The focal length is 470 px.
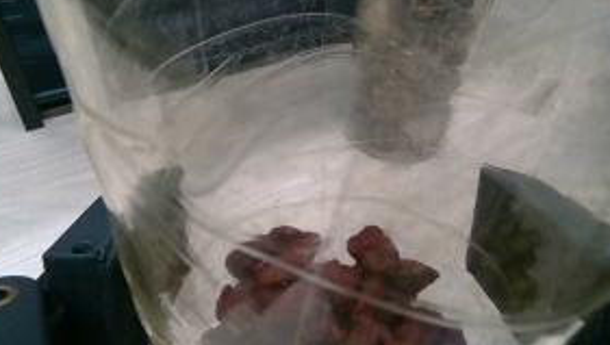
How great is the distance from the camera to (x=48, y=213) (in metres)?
0.221

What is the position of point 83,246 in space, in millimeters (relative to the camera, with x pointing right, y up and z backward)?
(-35, -12, -73)

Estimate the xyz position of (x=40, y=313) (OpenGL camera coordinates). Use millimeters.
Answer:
(-35, -19, -61)

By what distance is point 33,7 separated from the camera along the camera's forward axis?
0.373 metres

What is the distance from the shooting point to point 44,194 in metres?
0.230

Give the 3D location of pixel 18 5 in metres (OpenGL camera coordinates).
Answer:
(-0.234, 0.137, -0.375)

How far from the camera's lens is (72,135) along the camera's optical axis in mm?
267

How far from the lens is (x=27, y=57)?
310 mm

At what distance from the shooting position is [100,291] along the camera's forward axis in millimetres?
70

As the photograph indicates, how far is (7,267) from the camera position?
19.6cm

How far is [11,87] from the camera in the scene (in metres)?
0.253

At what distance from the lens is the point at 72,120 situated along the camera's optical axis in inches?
10.94
